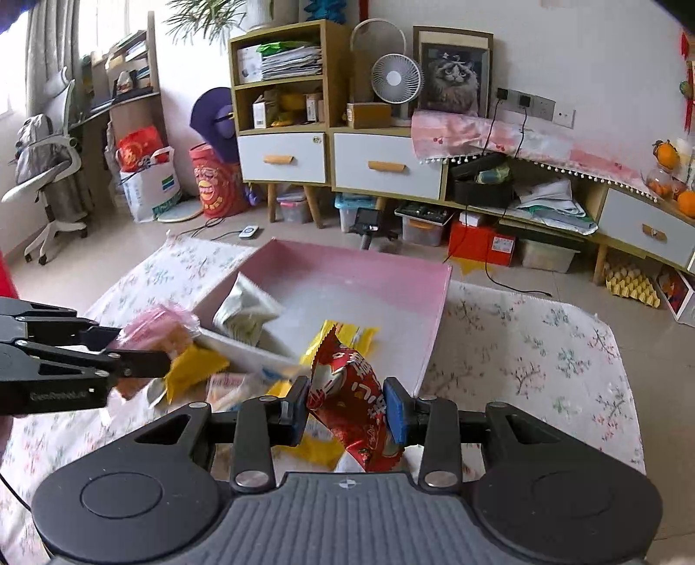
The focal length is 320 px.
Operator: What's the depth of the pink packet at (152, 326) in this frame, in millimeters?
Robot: 183 millimeters.
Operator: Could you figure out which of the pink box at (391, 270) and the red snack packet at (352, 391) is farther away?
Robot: The pink box.
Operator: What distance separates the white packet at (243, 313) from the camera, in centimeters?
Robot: 31.0 centimeters.
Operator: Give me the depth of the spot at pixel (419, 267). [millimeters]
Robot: 385 millimeters.
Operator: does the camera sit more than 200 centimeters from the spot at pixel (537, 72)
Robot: No.
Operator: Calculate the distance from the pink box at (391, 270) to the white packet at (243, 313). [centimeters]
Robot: 18.9 centimeters.
